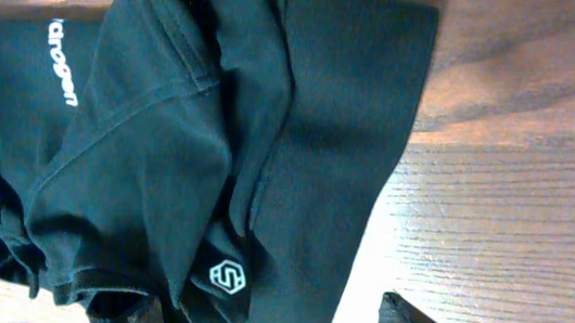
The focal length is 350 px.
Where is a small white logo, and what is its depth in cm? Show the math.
Position in the image: (226, 274)
Edge pixels: (217, 265), (240, 288)
Size in pixels = sqrt((240 - 217)^2 + (288 - 265)^2) = 33 px
True size: about 1.6 cm
Depth = focal length * true size / size in pixels = 350 * 1.6 / 33 = 17.0 cm
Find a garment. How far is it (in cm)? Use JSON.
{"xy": [166, 140], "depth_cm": 18.4}
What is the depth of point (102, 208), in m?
0.207
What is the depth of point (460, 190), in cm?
16.3
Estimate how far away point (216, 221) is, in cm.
17.7
